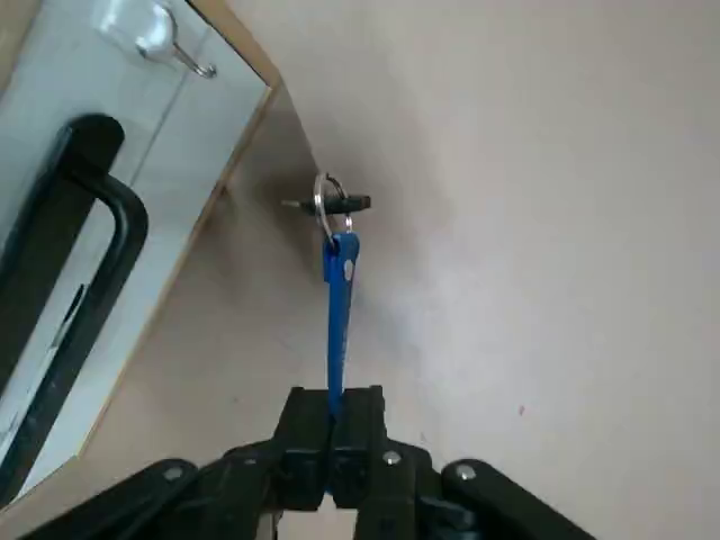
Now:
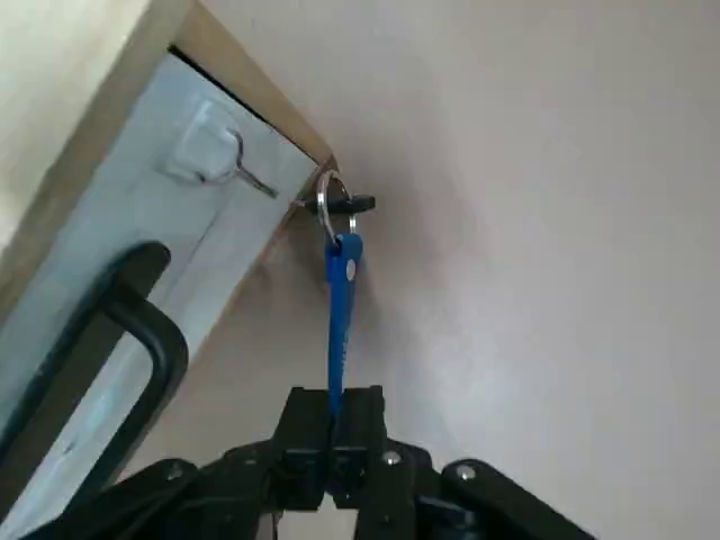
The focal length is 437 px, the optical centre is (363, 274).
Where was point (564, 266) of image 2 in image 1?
[503, 161]
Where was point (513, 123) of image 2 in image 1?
[445, 30]
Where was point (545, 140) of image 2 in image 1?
[475, 43]
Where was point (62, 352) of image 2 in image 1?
[35, 212]
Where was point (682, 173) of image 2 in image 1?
[603, 64]
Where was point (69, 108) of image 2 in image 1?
out of view
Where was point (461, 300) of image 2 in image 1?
[413, 203]
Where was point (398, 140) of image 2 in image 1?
[340, 56]
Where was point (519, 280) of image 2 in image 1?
[464, 179]
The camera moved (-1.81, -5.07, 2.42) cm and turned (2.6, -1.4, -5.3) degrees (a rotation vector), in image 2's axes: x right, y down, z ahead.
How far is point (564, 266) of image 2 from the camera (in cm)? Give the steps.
Same point in image 1: (503, 161)
Lens distortion: small
Without the rotation = (503, 161) rotated by (-2.6, 1.4, 5.3) degrees = (522, 195)
Disparity in y = 195 - 266 = -71 px
Pixels from centre = 195 - 274 = -79 px
Depth = (focal length × move down - pixels from centre × move ahead) / disparity = (437 × (-5.07) - (-79) × 2.42) / (-71) = (-2215.59 - (-191.18)) / (-71) = -2024.41 / (-71) = 28.5 cm
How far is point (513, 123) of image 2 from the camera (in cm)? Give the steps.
Same point in image 1: (445, 30)
Lens distortion: small
Without the rotation = (445, 30) rotated by (-2.6, 1.4, 5.3) degrees = (475, 63)
Disparity in y = 63 - 123 = -60 px
Pixels from centre = 63 - 274 = -211 px
Depth = (focal length × move down - pixels from centre × move ahead) / disparity = (437 × (-5.07) - (-211) × 2.42) / (-60) = (-2215.59 - (-510.62)) / (-60) = -1704.97 / (-60) = 28.4 cm
